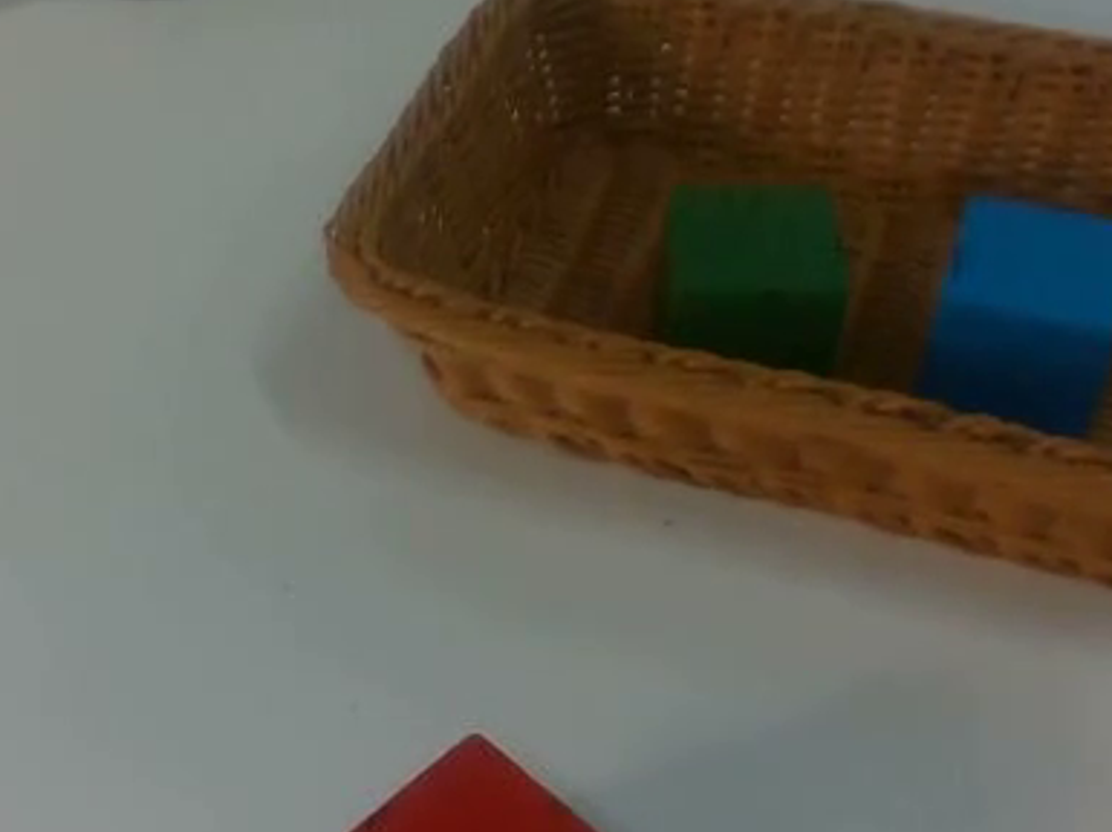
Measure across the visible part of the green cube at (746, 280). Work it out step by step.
Real size ≈ 5.2 cm
Edges: (662, 280), (847, 280)
Apparent size = 847 - 662 = 185 px
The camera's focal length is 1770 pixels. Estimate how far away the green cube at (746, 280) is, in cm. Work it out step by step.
Distance = focal length × real size / apparent size = 1770 × 5.2 / 185 = 49.8 cm
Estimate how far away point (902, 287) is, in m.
0.583
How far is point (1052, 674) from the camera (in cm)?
49.0
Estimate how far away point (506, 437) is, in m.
0.563
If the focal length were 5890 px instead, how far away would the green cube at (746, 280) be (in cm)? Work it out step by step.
Distance = focal length × real size / apparent size = 5890 × 5.2 / 185 = 165.6 cm
